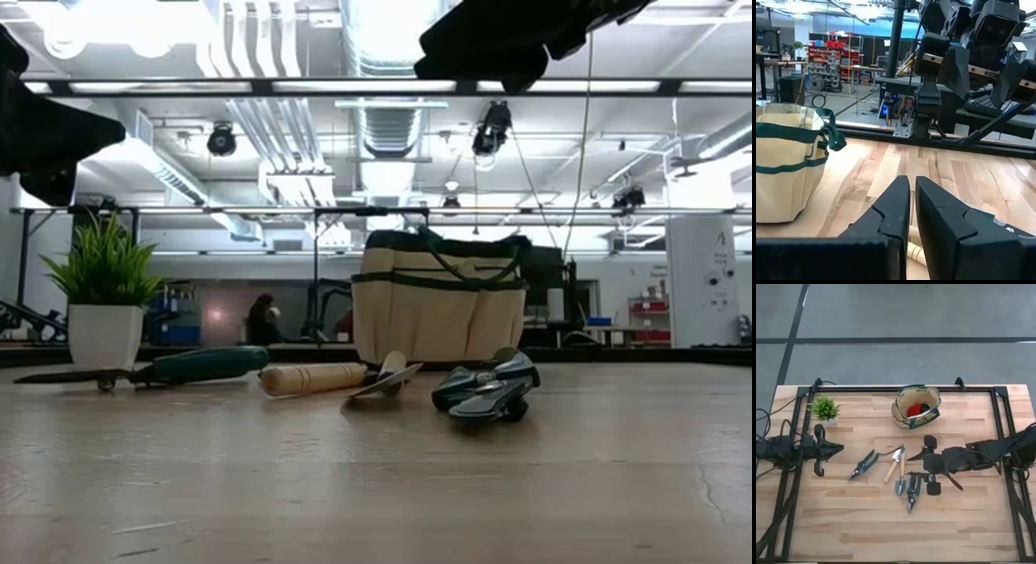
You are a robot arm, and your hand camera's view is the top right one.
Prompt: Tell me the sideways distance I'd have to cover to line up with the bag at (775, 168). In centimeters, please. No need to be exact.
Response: 16cm to the left

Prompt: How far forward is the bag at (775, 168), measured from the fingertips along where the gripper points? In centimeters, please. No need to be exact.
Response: about 20cm

